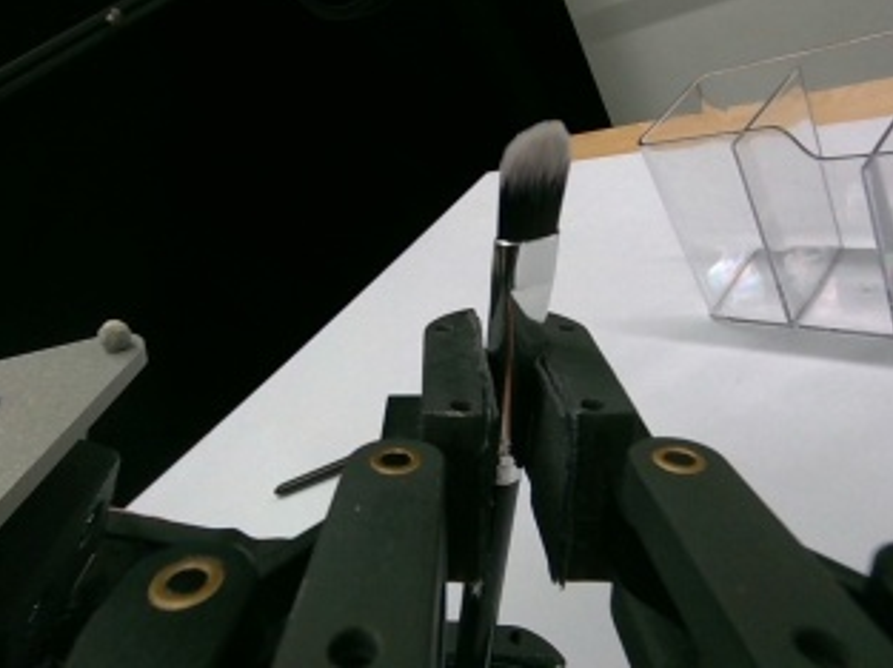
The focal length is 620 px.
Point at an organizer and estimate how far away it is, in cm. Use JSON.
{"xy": [848, 158], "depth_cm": 20.6}
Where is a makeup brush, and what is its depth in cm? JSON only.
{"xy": [537, 158], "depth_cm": 8.4}
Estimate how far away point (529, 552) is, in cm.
25.9
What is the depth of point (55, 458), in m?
0.104
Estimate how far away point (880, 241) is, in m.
0.219
